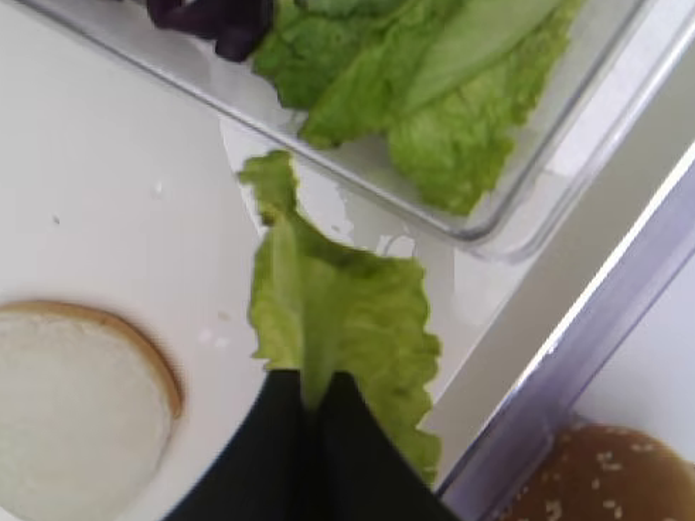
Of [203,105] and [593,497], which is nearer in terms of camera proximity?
[593,497]

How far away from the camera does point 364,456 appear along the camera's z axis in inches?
3.51

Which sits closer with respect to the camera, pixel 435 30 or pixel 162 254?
pixel 435 30

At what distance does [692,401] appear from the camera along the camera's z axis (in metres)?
0.231

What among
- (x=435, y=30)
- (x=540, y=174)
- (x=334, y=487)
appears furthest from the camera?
(x=540, y=174)

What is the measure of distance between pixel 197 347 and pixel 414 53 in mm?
128

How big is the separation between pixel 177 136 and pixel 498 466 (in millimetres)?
152

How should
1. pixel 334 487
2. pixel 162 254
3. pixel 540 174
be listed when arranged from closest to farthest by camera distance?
pixel 334 487 → pixel 540 174 → pixel 162 254

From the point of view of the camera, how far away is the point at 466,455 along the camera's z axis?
241mm

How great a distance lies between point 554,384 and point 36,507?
0.191 metres

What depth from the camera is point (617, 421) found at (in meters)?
0.236

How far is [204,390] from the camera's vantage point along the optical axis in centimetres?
24.7

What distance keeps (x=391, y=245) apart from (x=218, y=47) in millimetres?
81

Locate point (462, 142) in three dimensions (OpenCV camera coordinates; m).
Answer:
(0.030, -0.031, 0.184)

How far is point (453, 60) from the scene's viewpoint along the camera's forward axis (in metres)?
0.175

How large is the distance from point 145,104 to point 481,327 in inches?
5.11

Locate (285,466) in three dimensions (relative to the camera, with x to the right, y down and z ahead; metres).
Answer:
(-0.008, 0.026, 0.087)

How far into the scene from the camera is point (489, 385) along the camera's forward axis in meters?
0.235

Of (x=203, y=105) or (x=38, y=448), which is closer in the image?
(x=203, y=105)

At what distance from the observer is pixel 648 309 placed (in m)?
0.222

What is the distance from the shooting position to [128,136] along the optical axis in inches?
8.61

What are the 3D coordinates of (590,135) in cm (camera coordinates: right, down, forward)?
(7.1, -3.7, 20.5)

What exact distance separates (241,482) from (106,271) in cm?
17.0
